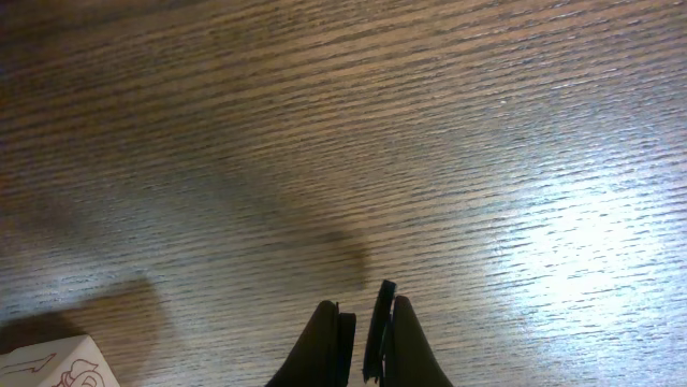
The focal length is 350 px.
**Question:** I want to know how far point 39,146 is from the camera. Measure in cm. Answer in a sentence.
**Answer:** The estimated depth of point 39,146 from the camera is 10.0 cm.

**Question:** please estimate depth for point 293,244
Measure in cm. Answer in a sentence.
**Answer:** From where the picture was taken, point 293,244 is about 10.7 cm away.

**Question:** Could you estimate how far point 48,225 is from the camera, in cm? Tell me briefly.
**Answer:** Looking through the camera, point 48,225 is about 10.8 cm away.

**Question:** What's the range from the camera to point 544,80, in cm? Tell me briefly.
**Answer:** The scene depth at point 544,80 is 9.1 cm.

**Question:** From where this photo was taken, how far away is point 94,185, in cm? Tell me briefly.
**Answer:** In camera coordinates, point 94,185 has a depth of 10.3 cm.

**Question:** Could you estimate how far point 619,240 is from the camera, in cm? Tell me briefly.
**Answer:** The photo places point 619,240 at a depth of 10.4 cm.

